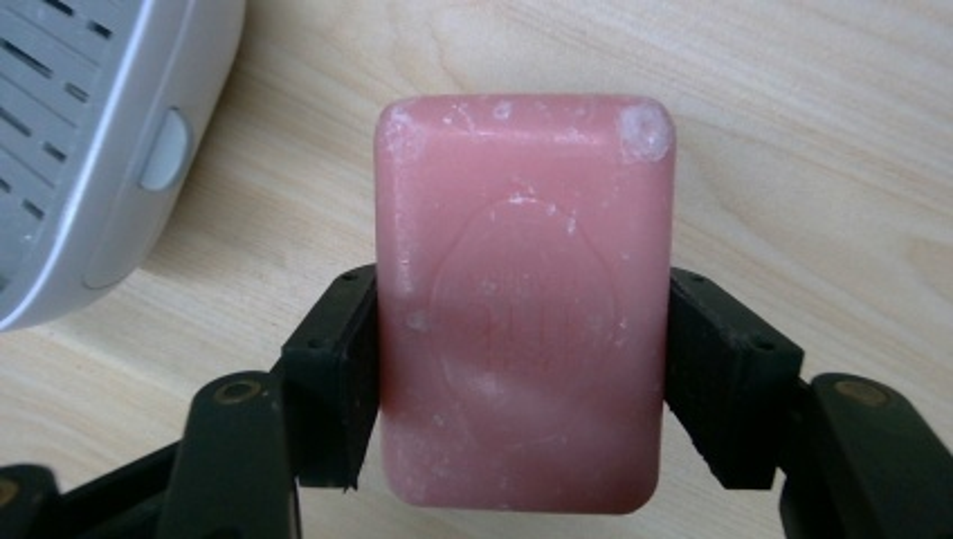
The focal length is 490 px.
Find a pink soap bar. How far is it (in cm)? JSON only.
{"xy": [524, 178], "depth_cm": 7.6}
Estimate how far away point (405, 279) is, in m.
0.080
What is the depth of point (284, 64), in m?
0.155
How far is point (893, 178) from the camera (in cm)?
14.2
